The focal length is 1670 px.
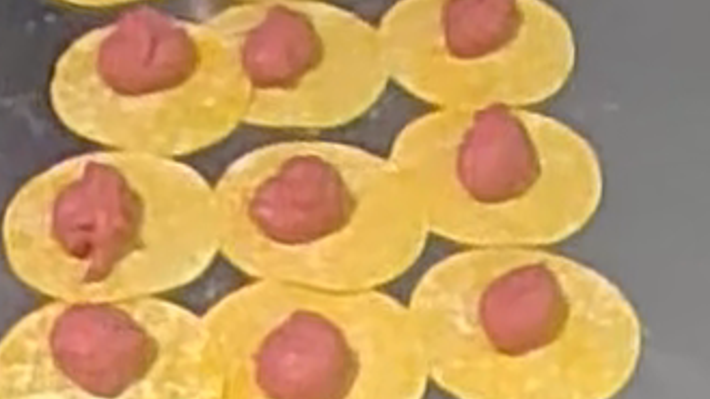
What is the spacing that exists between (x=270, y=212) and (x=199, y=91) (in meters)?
0.091

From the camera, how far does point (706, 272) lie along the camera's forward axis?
702 millimetres

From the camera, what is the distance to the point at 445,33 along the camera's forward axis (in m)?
0.764

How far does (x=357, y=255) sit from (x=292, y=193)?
38 millimetres

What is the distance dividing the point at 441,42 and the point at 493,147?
0.077m

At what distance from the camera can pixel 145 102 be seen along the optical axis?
730 millimetres

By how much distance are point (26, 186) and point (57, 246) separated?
0.128ft

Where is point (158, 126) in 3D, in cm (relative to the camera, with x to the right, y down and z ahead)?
(-8.5, -3.2, 71.9)

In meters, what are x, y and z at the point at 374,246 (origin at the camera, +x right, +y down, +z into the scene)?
(0.008, 0.019, 0.680)

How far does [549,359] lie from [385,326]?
63 millimetres

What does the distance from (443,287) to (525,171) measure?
73mm

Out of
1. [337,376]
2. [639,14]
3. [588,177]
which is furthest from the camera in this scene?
[639,14]

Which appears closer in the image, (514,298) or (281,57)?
(514,298)

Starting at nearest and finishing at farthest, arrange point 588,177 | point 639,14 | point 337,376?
point 337,376, point 588,177, point 639,14

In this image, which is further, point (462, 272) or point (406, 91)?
point (406, 91)

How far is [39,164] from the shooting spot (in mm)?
704

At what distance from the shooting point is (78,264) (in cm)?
66.4

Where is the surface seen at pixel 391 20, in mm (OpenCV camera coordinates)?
(17, -82, 770)

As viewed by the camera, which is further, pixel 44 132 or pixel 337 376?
pixel 44 132

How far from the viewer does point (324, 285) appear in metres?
0.661

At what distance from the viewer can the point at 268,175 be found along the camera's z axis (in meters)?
0.686

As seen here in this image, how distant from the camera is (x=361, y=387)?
2.065 ft

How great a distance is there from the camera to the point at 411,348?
25.29 inches
